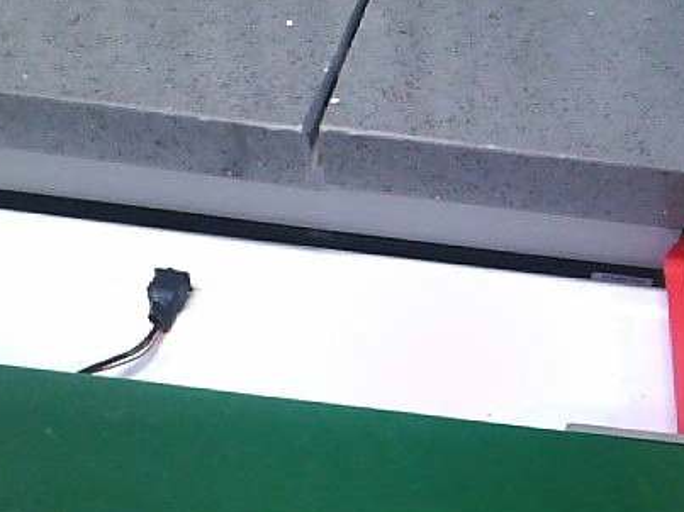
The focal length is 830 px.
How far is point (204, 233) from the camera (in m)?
0.544
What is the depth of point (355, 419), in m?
0.367
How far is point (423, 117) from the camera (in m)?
0.471
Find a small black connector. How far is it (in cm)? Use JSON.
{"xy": [168, 290], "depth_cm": 49.2}
